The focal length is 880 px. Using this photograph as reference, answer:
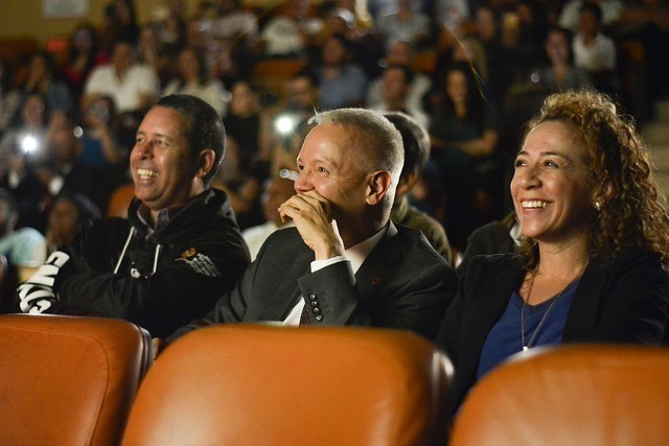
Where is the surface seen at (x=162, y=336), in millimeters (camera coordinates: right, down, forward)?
(-378, 250, 1940)

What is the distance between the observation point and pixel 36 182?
14.9ft

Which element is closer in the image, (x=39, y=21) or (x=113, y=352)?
(x=113, y=352)

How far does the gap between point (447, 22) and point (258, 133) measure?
1.72m

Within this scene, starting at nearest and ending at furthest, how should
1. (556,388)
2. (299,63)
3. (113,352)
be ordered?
1. (556,388)
2. (113,352)
3. (299,63)

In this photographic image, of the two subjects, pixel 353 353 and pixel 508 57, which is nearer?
pixel 353 353

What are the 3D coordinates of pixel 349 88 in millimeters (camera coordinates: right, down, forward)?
(81, -717, 4699)

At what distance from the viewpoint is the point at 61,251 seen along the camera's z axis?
2154 mm

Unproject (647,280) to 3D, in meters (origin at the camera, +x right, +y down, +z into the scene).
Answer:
(0.49, 0.09, 1.40)

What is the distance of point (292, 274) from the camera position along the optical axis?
67.7 inches

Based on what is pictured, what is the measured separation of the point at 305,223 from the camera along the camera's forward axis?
158 cm

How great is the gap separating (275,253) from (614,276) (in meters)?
0.67

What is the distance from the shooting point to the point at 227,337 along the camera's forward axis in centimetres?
102

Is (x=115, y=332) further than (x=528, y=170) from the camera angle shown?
No

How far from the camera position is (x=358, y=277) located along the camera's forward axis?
5.39 feet

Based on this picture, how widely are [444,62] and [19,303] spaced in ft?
10.2

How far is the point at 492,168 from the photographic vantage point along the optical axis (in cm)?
370

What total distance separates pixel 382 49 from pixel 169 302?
367 centimetres

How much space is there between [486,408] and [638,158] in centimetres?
88

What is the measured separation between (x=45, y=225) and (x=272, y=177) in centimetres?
104

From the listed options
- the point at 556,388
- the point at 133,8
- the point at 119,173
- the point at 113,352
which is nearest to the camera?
the point at 556,388

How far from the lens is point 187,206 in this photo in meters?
2.03

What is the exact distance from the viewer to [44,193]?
14.4 feet
